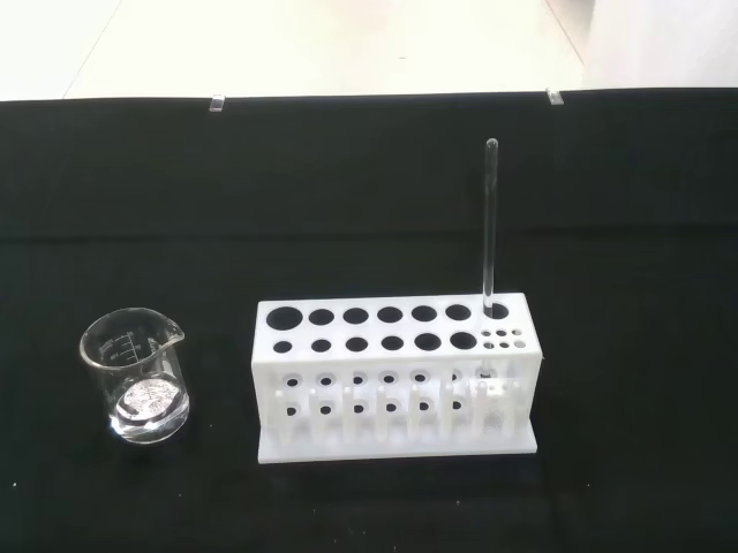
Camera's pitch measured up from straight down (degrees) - 49 deg
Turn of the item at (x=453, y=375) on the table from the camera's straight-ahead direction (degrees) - 89 deg
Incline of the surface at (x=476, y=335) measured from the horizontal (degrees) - 4 deg
